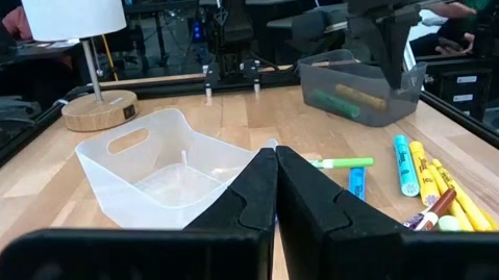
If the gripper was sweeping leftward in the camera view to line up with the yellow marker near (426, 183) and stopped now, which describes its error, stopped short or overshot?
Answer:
Overshot.
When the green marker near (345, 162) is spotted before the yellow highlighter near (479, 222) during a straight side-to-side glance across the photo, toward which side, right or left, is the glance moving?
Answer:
Right.
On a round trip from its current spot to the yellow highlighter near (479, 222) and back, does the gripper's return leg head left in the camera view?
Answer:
Yes.
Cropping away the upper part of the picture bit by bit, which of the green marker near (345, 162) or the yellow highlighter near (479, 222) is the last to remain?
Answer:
The yellow highlighter.
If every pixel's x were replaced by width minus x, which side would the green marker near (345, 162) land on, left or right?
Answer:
Left.
